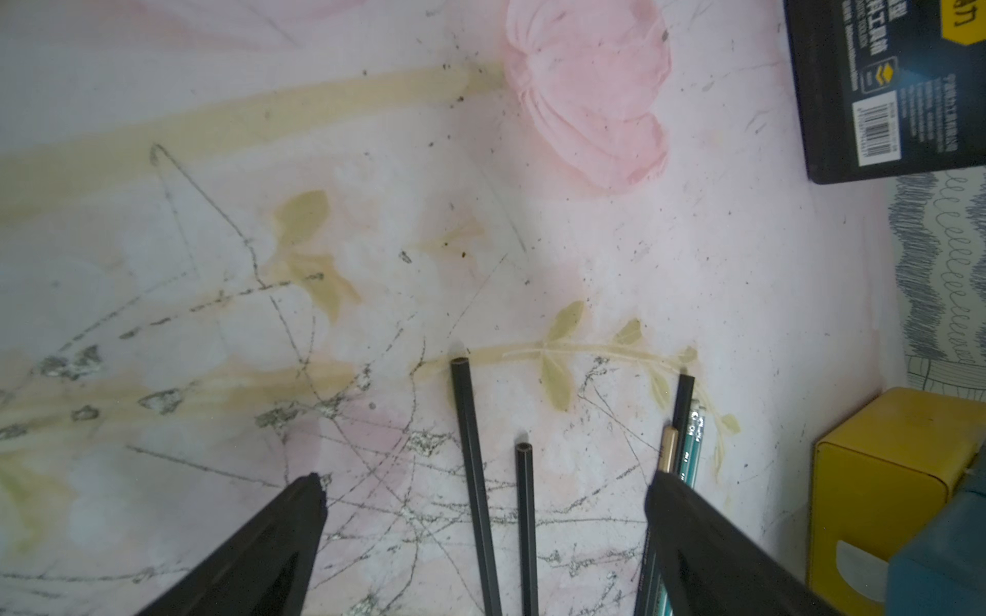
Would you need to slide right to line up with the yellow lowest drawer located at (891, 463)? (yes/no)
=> yes
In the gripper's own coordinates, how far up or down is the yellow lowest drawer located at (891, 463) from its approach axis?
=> down by 13.9 cm
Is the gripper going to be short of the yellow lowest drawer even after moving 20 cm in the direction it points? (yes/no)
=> no
